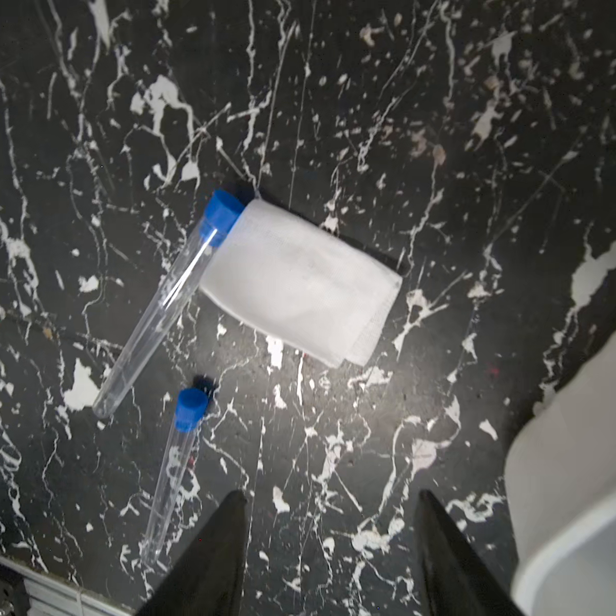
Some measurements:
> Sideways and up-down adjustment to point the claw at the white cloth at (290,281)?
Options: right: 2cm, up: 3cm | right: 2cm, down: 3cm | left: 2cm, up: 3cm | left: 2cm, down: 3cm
left: 2cm, up: 3cm
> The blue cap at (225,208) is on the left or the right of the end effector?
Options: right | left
left
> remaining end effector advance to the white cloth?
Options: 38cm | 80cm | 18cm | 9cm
9cm
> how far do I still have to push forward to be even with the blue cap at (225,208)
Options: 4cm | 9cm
9cm
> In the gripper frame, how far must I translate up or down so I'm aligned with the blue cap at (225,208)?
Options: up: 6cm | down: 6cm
up: 6cm
